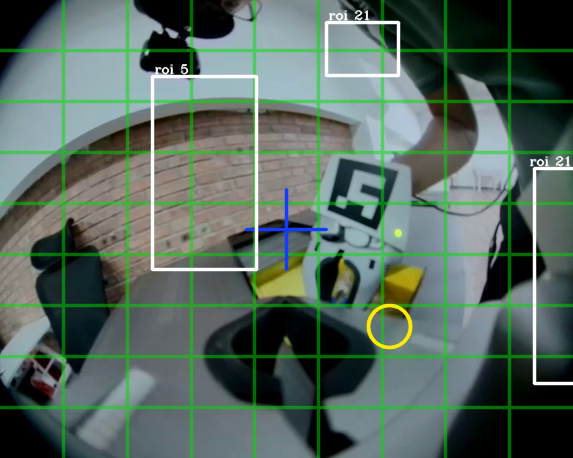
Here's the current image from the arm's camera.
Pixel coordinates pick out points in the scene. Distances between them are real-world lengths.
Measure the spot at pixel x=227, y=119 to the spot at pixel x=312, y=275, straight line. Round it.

81 centimetres

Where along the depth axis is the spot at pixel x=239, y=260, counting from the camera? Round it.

29 centimetres

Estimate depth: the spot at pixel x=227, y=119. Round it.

57 centimetres

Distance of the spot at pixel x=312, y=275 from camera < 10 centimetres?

no

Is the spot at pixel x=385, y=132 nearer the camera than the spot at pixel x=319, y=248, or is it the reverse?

the spot at pixel x=319, y=248

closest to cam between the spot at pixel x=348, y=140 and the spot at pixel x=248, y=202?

the spot at pixel x=248, y=202

